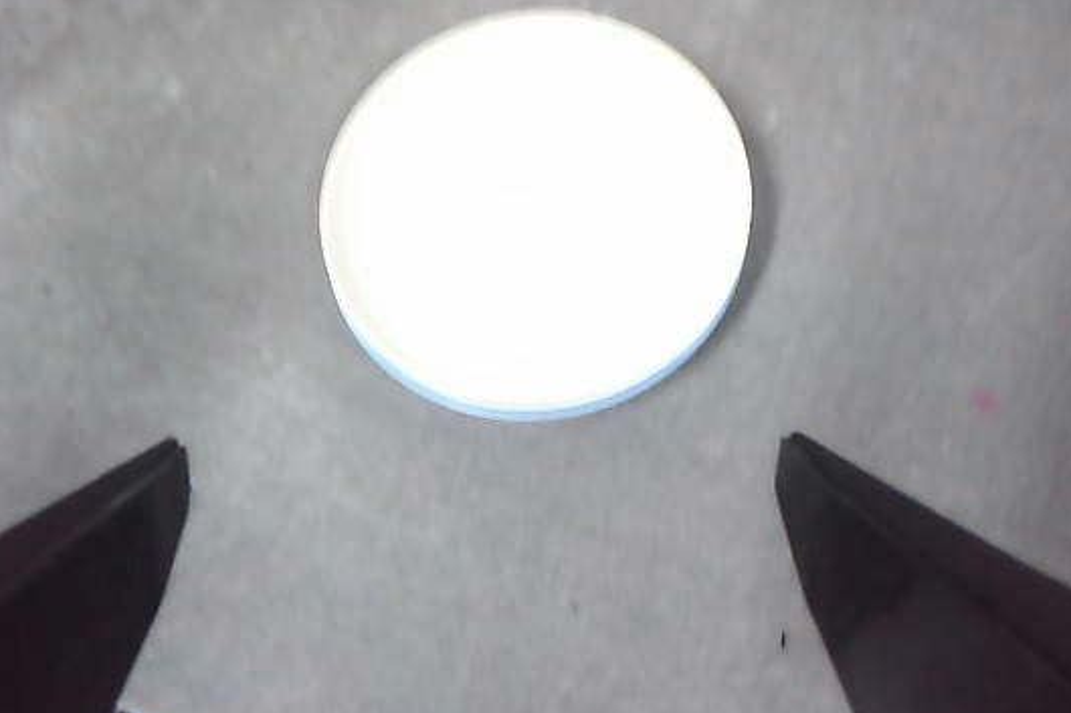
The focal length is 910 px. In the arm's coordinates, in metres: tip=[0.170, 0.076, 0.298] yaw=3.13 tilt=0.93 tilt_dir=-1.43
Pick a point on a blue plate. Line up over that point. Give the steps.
Blue plate: at (488, 402)
Spot straight below the gripper: (621, 683)
Error right in the image ~ -0.049 m
Error up in the image ~ 0.111 m
Image right, in the arm's axes = (cos(yaw), sin(yaw)) = (cos(3.13), sin(3.13)) = (-1.000, 0.012)
Image up, in the arm's axes = (-sin(yaw), cos(yaw)) = (-0.012, -1.000)
Move = error right * image right + error up * image up = -0.049 * (-1.000, 0.012) + 0.111 * (-0.012, -1.000) = (0.048, -0.112) m
Goal = tip + move = (0.170, 0.076) + (0.048, -0.112) = (0.218, -0.036) m
Distance to move = sqrt(0.048**2 + (-0.112)**2) = 0.122 m
Lined up to begin with (within 0.02 m)? 0.122 >= 0.02, so no
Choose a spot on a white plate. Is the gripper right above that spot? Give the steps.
White plate: at (538, 209)
Spot straight below the gripper: (621, 683)
Error right in the image ~ -0.025 m
Error up in the image ~ 0.217 m
Image right, in the arm's axes = (cos(yaw), sin(yaw)) = (cos(3.13), sin(3.13)) = (-1.000, 0.012)
Image up, in the arm's axes = (-sin(yaw), cos(yaw)) = (-0.012, -1.000)
Move = error right * image right + error up * image up = -0.025 * (-1.000, 0.012) + 0.217 * (-0.012, -1.000) = (0.022, -0.217) m
Goal = tip + move = (0.170, 0.076) + (0.022, -0.217) = (0.192, -0.141) m
Distance to move = sqrt(0.022**2 + (-0.217)**2) = 0.218 m
Lined up (within 0.02 m)? 0.218 >= 0.02, so no
